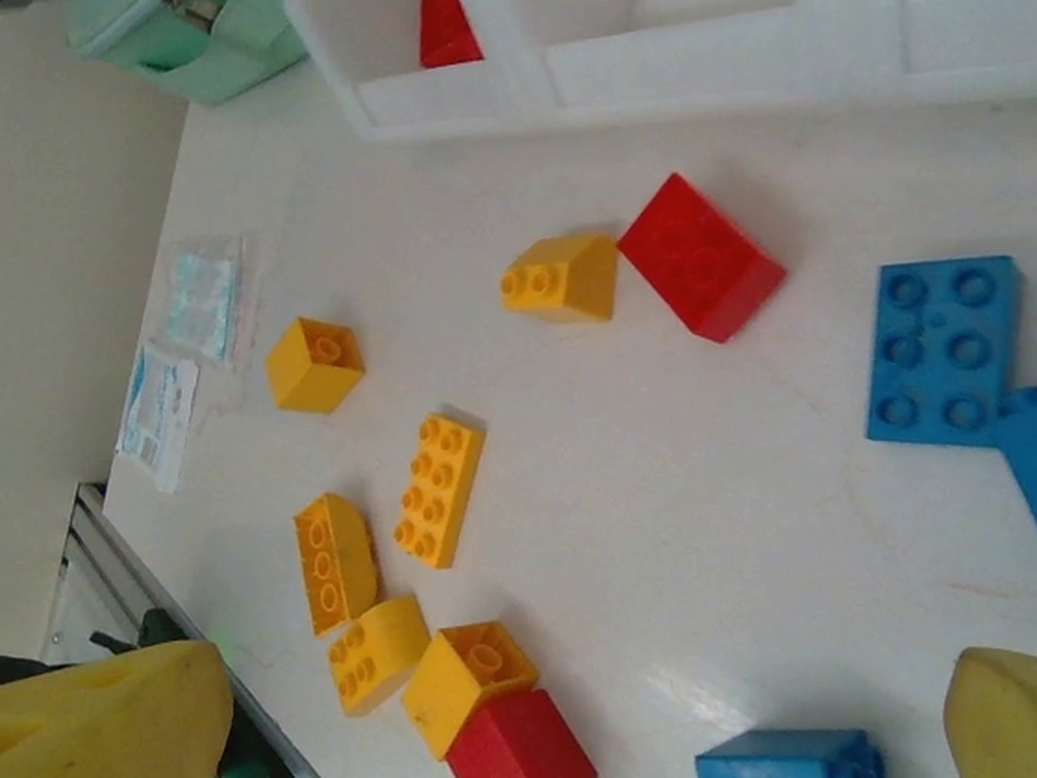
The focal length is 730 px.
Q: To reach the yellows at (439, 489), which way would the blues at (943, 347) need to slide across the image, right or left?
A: left
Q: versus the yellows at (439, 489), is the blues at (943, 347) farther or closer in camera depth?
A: closer
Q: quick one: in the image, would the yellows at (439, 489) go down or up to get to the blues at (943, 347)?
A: up
